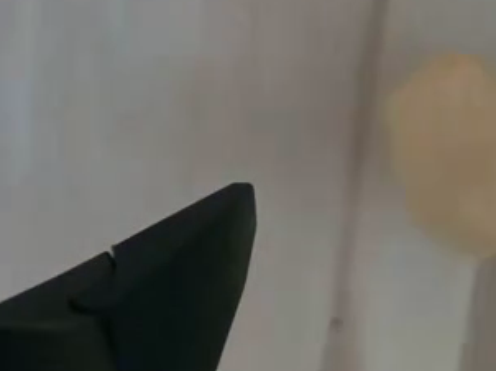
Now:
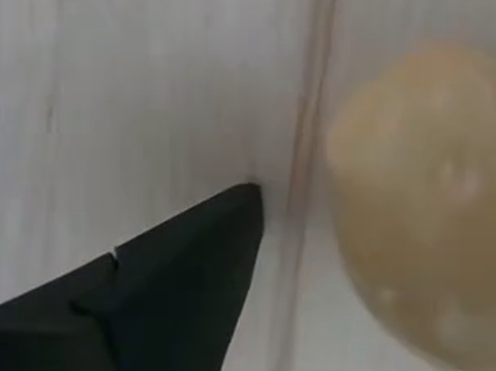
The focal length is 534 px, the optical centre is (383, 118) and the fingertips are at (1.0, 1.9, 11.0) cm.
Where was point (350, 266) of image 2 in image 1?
[397, 190]
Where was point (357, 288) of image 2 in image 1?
[401, 203]
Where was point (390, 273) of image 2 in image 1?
[421, 198]
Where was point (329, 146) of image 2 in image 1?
[381, 113]
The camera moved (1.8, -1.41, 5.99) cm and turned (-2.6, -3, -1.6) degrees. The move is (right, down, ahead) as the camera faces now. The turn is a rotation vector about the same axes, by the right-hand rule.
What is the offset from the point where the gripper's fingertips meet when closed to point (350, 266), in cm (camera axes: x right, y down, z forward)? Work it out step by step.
Match in image 1: (397, 190)
Lens distortion: small
Corrected for the turn = (397, 190) rotated by (2.6, 3, 1.6) degrees = (423, 166)
Parallax in y = 166 − 266 = -100 px
Pixels from centre = 166 − 118 = 48 px
Depth = (focal length × move down − pixels from centre × move ahead) / parallax = (534 × (-1.41) − 48 × 5.99) / (-100) = (-752.94 − 287.52) / (-100) = -1040.46 / (-100) = 10.4 cm
Right of the camera = (x − centre x) × depth / focal length = (350 − 383) × 10.4 / 534 = -0.6 cm
Down from the camera = (y − centre y) × depth / focal length = (266 − 118) × 10.4 / 534 = 2.9 cm
Offset = (right, down, depth) − fingertips = (-0.6, 2.9, 10.4) − (1.0, 1.9, 11.0) = (-1.6, 1.0, -0.6) cm
Would closing now pinch that exact spot? yes
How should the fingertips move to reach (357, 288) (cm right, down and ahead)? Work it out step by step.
Match in image 1: (401, 203)
Lens distortion: small
Corrected for the turn = (401, 203) rotated by (2.6, 3, 1.6) degrees = (427, 179)
Parallax in y = 179 − 288 = -109 px
Pixels from centre = 179 − 118 = 61 px
Depth = (focal length × move down − pixels from centre × move ahead) / parallax = (534 × (-1.41) − 61 × 5.99) / (-109) = (-752.94 − 365.39) / (-109) = -1118.33 / (-109) = 10.3 cm
Right of the camera = (x − centre x) × depth / focal length = (357 − 383) × 10.3 / 534 = -0.5 cm
Down from the camera = (y − centre y) × depth / focal length = (288 − 118) × 10.3 / 534 = 3.3 cm
Offset = (right, down, depth) − fingertips = (-0.5, 3.3, 10.3) − (1.0, 1.9, 11.0) = (-1.5, 1.4, -0.7) cm
Would closing now pinch that exact spot? maybe
